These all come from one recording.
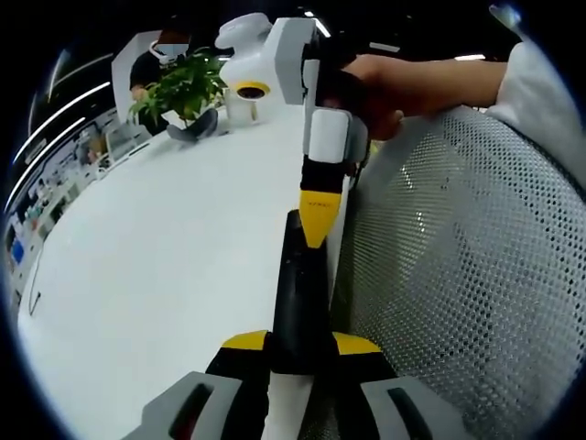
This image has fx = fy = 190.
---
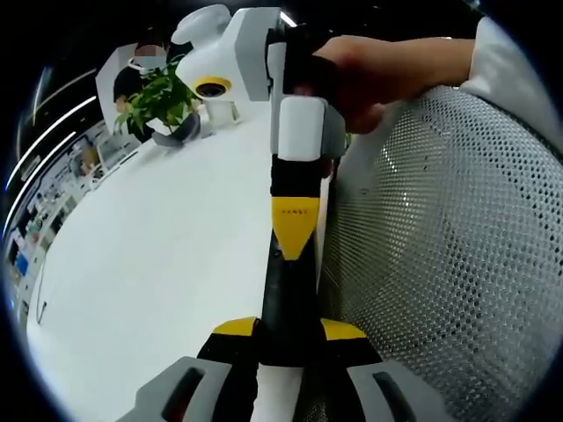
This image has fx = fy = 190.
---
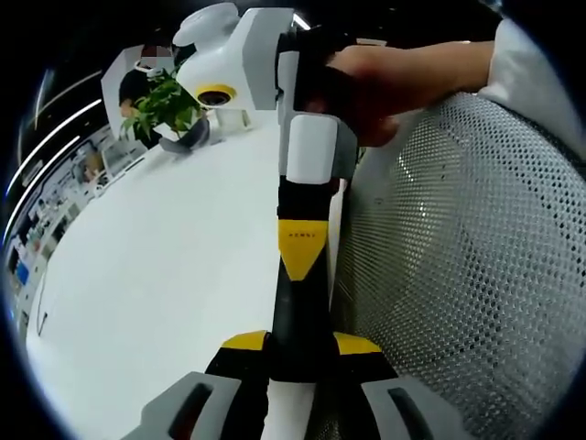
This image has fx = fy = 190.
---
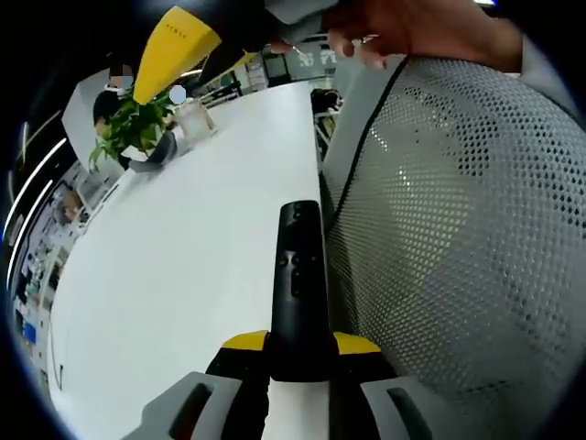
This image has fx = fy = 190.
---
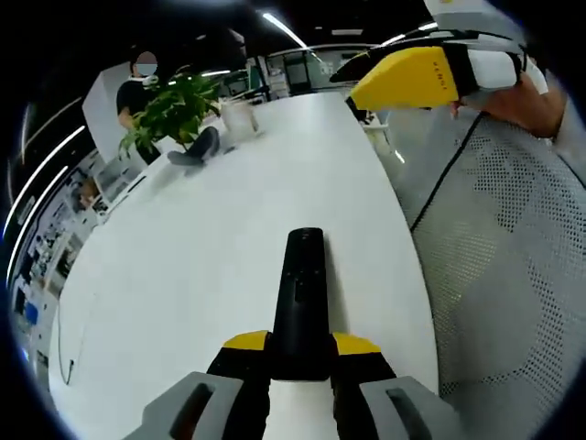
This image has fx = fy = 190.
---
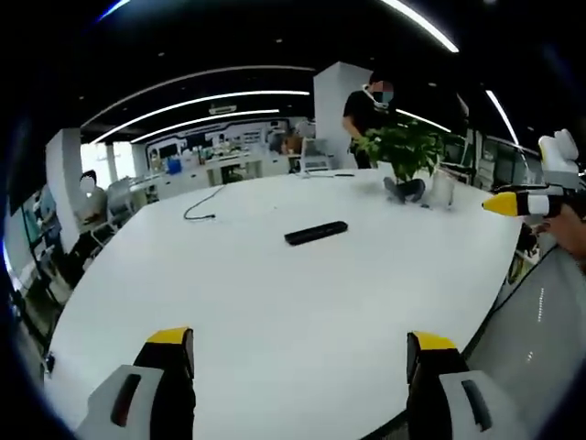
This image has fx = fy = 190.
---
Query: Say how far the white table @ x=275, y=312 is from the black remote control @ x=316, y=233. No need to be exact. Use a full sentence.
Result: The straight-line distance between the white table @ x=275, y=312 and the black remote control @ x=316, y=233 is 9 inches.
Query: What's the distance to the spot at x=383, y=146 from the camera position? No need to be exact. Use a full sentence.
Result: The depth at the spot at x=383, y=146 is 26 inches.
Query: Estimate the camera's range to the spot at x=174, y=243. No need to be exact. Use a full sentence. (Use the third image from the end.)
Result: In camera coordinates, the spot at x=174, y=243 has a depth of 8 inches.
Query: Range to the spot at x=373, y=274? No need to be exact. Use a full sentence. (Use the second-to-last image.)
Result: The spot at x=373, y=274 sits 7 inches from the camera.
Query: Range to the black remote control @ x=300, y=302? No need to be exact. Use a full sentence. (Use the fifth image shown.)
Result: The distance between the camera and the black remote control @ x=300, y=302 comes out to 5 inches.
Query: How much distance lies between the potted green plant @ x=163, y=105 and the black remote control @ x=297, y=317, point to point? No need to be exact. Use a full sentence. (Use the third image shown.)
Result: The distance separating the potted green plant @ x=163, y=105 and the black remote control @ x=297, y=317 is roughly 27 inches.
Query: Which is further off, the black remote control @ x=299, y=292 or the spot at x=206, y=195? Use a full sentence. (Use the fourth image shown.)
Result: Out of the black remote control @ x=299, y=292 and the spot at x=206, y=195, the one further from the camera is the spot at x=206, y=195.
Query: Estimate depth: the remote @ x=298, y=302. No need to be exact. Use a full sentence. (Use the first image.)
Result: The range from the camera to the remote @ x=298, y=302 is 5 inches.
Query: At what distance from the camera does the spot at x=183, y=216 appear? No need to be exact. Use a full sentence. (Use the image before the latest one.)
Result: By my estimate, the spot at x=183, y=216 is 12 inches from the camera.
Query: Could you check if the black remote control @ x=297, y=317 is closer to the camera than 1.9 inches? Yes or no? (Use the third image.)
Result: no
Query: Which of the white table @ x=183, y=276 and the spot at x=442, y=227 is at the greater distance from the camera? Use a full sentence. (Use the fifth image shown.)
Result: Ranking the white table @ x=183, y=276 and the spot at x=442, y=227 by depth, the farther comes out as the white table @ x=183, y=276.
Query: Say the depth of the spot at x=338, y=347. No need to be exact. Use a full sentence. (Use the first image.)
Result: Measured from the camera, the spot at x=338, y=347 is 3 inches away.
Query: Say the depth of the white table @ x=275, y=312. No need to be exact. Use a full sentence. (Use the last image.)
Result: Seen from the camera, the white table @ x=275, y=312 lies at a depth of 10 inches.
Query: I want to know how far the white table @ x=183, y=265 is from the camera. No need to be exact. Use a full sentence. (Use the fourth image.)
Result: The range from the camera to the white table @ x=183, y=265 is 7 inches.
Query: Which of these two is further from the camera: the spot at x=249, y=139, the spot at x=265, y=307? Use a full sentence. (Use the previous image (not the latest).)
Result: Looking at the spot at x=249, y=139 and the spot at x=265, y=307, the one further back is the spot at x=249, y=139.
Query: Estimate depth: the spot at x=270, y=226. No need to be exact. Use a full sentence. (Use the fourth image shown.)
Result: The estimated depth of the spot at x=270, y=226 from the camera is 8 inches.
